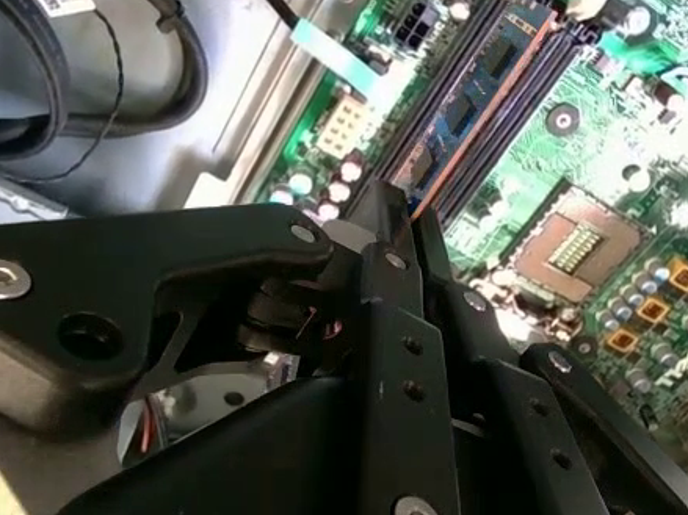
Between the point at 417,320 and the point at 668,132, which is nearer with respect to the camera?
the point at 417,320

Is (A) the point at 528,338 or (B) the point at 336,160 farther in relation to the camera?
(A) the point at 528,338

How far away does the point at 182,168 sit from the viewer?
0.794ft

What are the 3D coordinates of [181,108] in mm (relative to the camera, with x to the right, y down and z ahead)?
(-58, -54, 224)

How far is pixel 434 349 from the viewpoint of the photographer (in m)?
0.09

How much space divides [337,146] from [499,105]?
5.6 centimetres

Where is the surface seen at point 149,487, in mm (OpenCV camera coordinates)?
(-19, 23, 62)

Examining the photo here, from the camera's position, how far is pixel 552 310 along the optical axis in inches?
9.99

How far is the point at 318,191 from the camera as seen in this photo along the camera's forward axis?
0.23m

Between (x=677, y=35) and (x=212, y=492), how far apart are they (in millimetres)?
207

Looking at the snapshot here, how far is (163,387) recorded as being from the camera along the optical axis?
9.4cm

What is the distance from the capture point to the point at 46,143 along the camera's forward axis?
0.686 feet

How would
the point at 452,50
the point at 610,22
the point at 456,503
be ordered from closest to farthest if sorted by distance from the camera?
1. the point at 456,503
2. the point at 610,22
3. the point at 452,50

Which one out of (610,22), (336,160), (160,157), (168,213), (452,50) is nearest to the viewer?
(168,213)

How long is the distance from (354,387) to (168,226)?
0.04 meters

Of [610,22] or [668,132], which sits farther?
[668,132]

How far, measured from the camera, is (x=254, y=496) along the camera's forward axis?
66mm

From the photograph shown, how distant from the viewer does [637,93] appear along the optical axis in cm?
20.8

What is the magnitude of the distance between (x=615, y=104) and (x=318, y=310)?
15.3 centimetres

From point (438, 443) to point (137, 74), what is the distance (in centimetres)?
19.2

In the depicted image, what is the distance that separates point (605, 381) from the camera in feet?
0.90

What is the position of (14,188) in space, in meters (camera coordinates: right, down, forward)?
(-0.097, -0.020, 0.185)

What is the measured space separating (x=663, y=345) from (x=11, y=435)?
0.26 metres
